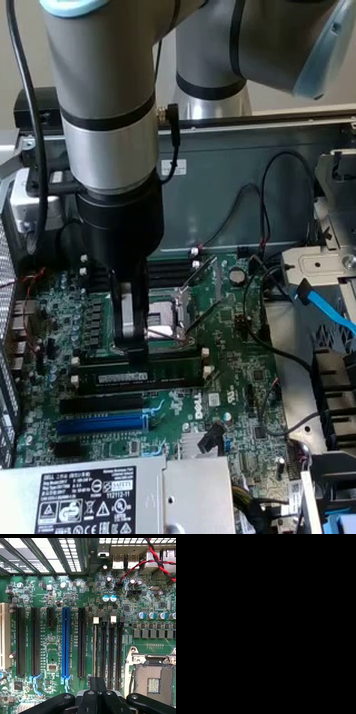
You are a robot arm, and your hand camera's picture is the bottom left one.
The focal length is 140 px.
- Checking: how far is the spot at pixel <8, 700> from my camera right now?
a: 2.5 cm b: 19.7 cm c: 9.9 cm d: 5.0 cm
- b
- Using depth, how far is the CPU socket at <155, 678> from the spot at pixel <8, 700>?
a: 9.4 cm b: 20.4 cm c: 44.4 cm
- b
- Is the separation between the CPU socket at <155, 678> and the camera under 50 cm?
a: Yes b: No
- a
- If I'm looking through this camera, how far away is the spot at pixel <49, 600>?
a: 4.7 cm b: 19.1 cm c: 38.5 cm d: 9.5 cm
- b
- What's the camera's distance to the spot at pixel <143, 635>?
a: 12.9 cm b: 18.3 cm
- b
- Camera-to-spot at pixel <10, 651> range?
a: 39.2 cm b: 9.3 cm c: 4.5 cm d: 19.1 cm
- d
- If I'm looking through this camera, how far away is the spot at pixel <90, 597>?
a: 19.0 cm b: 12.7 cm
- a
